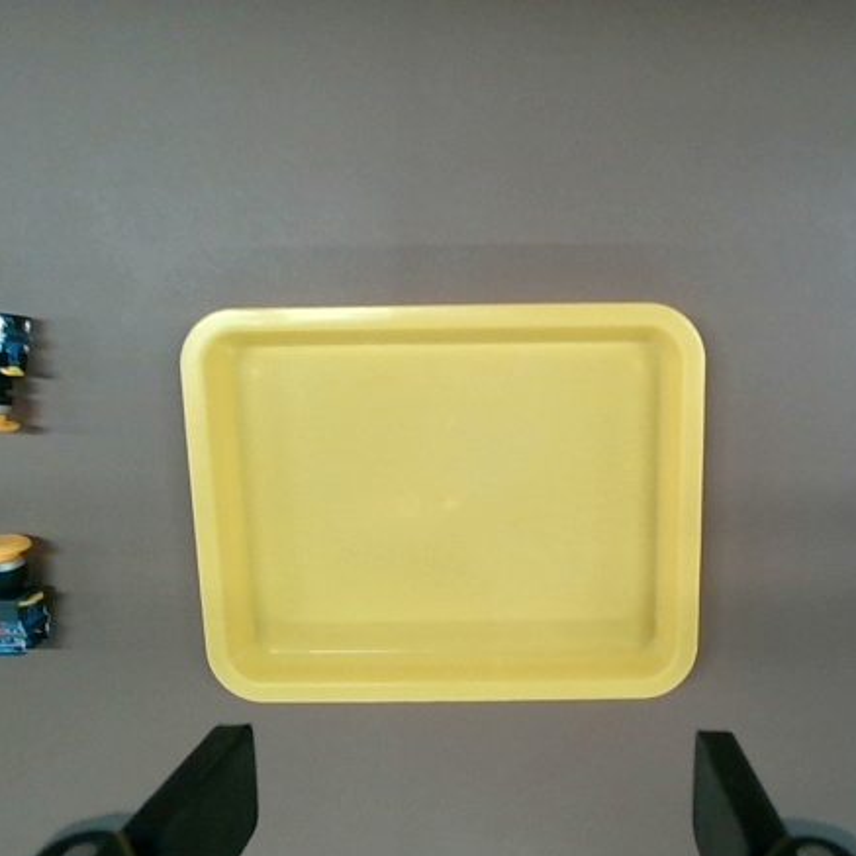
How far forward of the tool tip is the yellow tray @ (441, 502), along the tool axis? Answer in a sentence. Ignoring sideways offset, the yellow tray @ (441, 502) is ahead of the fingertips along the gripper's pointing direction by 35.9 centimeters.
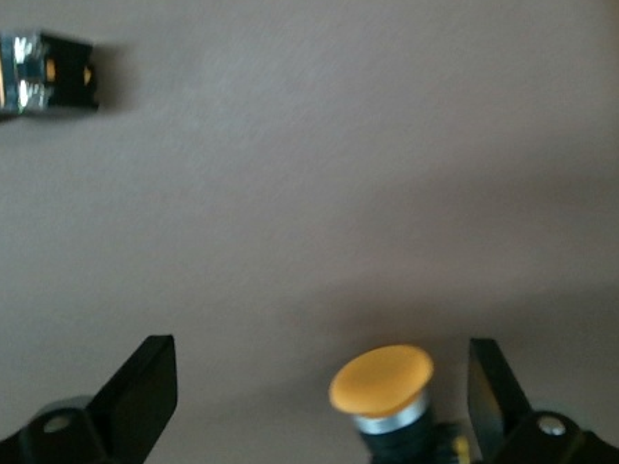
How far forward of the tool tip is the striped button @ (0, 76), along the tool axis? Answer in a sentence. Ignoring sideways offset, the striped button @ (0, 76) is ahead of the fingertips along the gripper's pointing direction by 4.3 centimeters.
